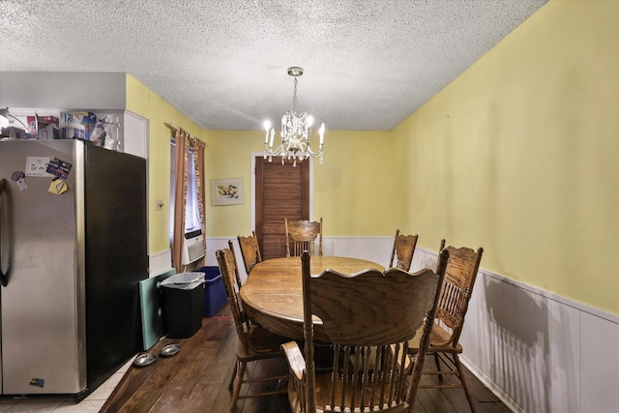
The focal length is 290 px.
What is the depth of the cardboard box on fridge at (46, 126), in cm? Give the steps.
Endpoints: (33, 126), (59, 126)
True size ≈ 18.5 cm
Apparent size = 59 − 33 = 26 px
Distance = focal length × true size ÷ apparent size = 290 × 18.5 ÷ 26 = 206.3 cm
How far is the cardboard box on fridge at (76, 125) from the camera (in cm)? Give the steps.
Endpoints: (59, 121), (96, 121)
True size ≈ 31.7 cm
Apparent size = 96 − 59 = 37 px
Distance = focal length × true size ÷ apparent size = 290 × 31.7 ÷ 37 = 248.5 cm
